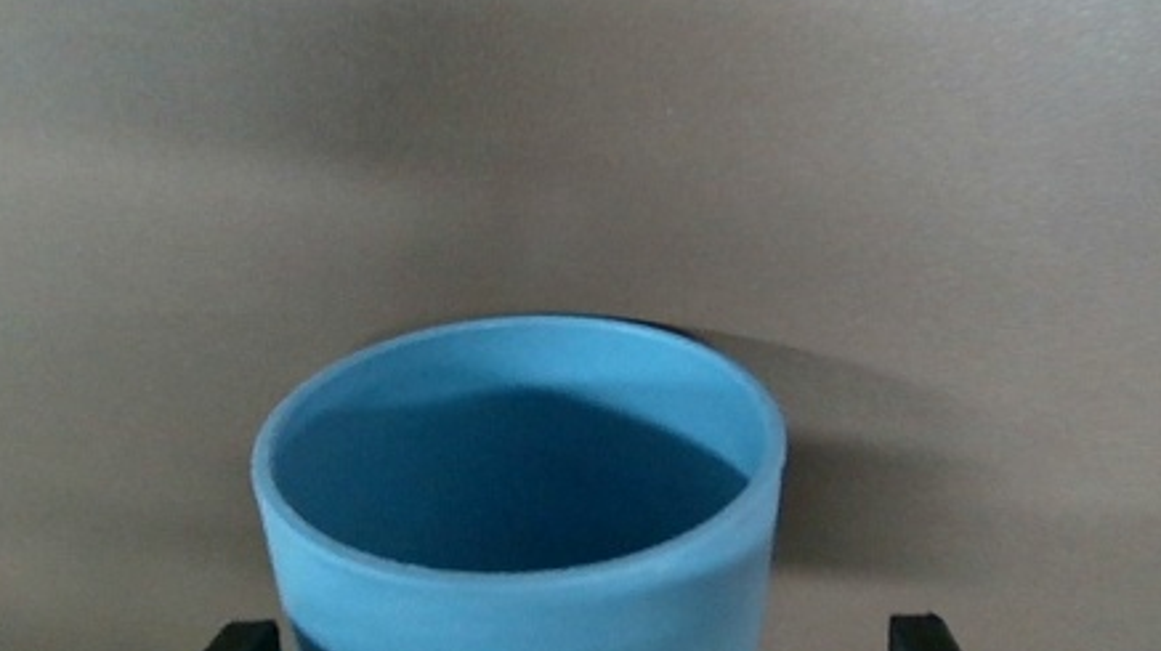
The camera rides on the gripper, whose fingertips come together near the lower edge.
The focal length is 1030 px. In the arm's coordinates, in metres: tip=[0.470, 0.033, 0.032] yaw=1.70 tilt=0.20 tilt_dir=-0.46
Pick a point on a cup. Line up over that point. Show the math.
Cup: pixel (519, 615)
Going straight down, the gripper lands at: (589, 644)
Gap right in the image ≈ -0.004 m
Gap up in the image ≈ 0.025 m
Image right, in the arm's axes = (cos(yaw), sin(yaw)) = (cos(1.70), sin(1.70)) = (-0.129, 0.992)
Image up, in the arm's axes = (-sin(yaw), cos(yaw)) = (-0.992, -0.129)
Move = gap right * image right + gap up * image up = -0.004 * (-0.129, 0.992) + 0.025 * (-0.992, -0.129) = (-0.024, -0.007) m
New position = tip + move = (0.470, 0.033) + (-0.024, -0.007) = (0.446, 0.026) m
Distance to move = sqrt((-0.024)^2 + (-0.007)^2) = 0.025 m
Lined up before the move (within 0.02 m)? 0.025 >= 0.02, so no
